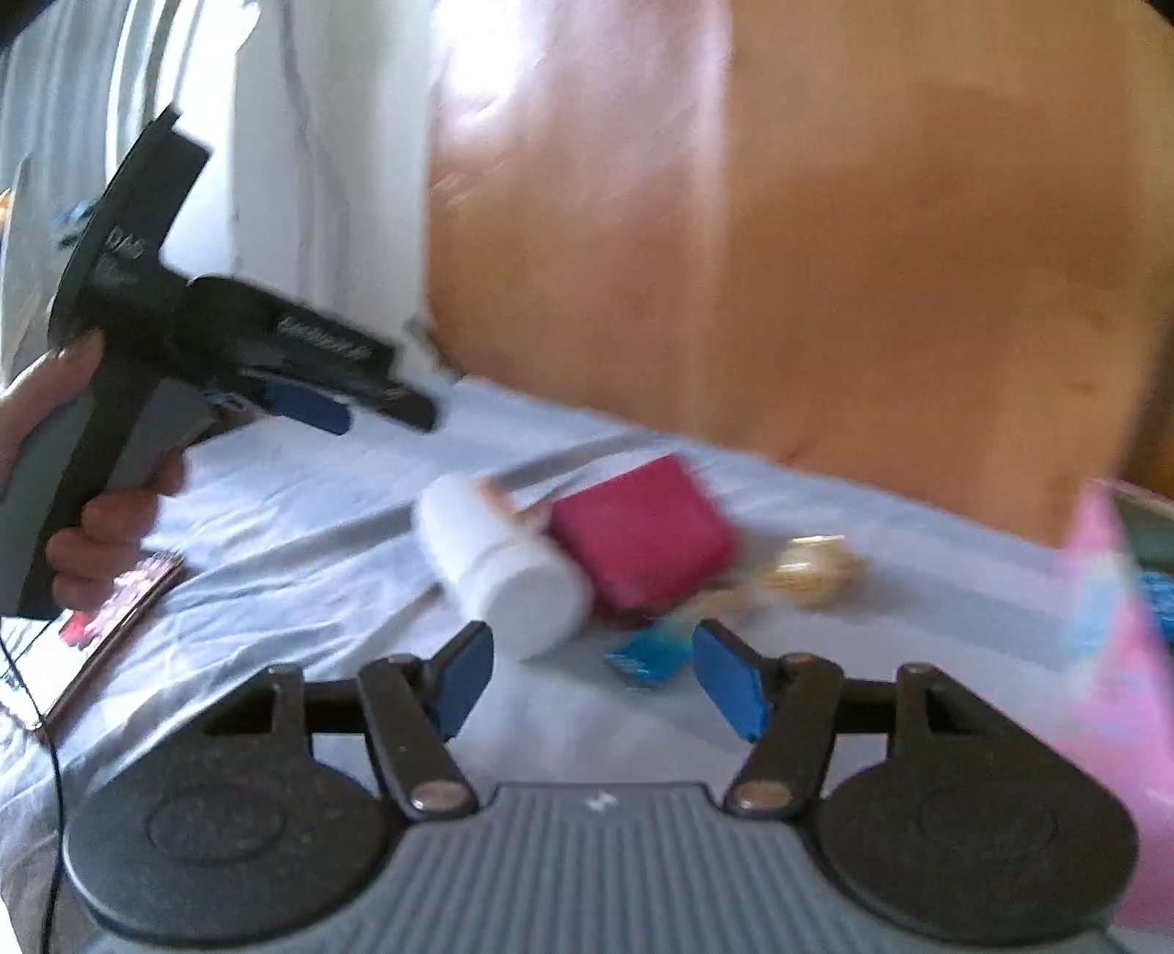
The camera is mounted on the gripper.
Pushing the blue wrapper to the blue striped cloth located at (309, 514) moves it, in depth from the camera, farther
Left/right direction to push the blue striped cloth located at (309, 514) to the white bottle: right.
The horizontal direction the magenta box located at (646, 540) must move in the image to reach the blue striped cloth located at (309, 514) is left.
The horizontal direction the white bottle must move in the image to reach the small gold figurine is right.
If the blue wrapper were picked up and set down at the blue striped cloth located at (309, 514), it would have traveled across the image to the left.
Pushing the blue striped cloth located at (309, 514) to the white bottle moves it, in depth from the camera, closer
